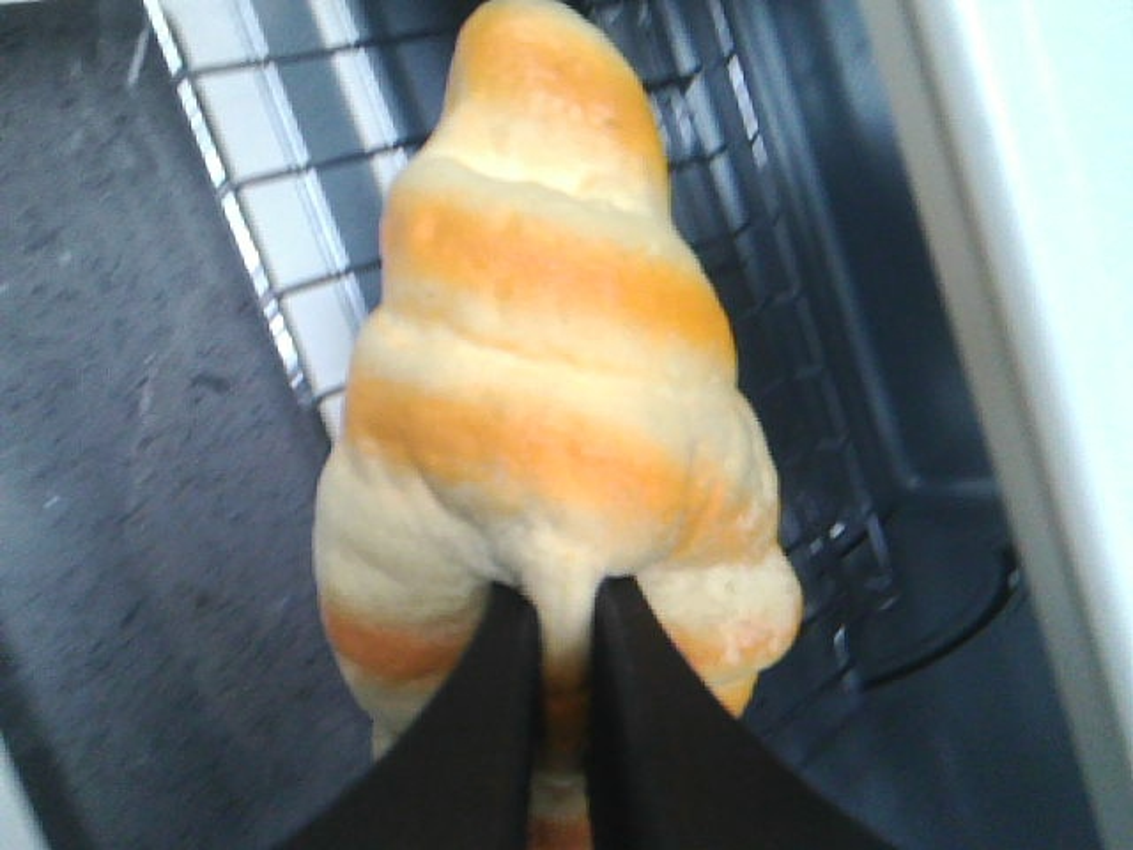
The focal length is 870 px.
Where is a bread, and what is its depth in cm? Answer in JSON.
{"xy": [553, 434], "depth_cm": 11.3}
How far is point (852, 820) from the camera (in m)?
0.064
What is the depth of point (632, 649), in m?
0.091
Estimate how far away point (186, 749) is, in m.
0.226
